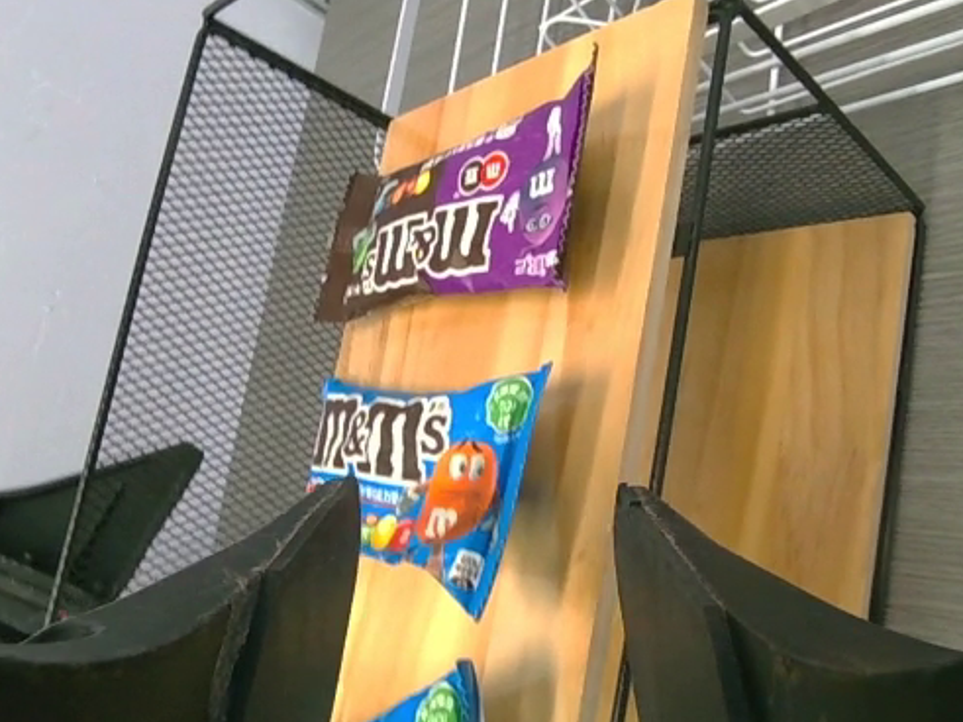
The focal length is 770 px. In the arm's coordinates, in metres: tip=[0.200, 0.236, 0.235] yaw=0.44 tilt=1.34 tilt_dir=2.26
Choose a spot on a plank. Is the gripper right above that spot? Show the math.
Plank: pixel (542, 634)
Going straight down, the gripper lands at: (908, 601)
Gap right in the image ≈ -0.034 m
Gap up in the image ≈ -0.020 m
Image right, in the arm's axes = (cos(yaw), sin(yaw)) = (cos(0.44), sin(0.44)) = (0.905, 0.426)
Image up, in the arm's axes = (-sin(yaw), cos(yaw)) = (-0.426, 0.905)
Move = gap right · image right + gap up · image up = -0.034 · (0.905, 0.426) + (-0.020) · (-0.426, 0.905) = (-0.022, -0.033) m
Target = tip + move = (0.200, 0.236) + (-0.022, -0.033) = (0.178, 0.203) m
Distance to move = √((-0.022)² + (-0.033)²) = 0.040 m
Lined up (within 0.02 m)? 0.040 ≥ 0.02, so no
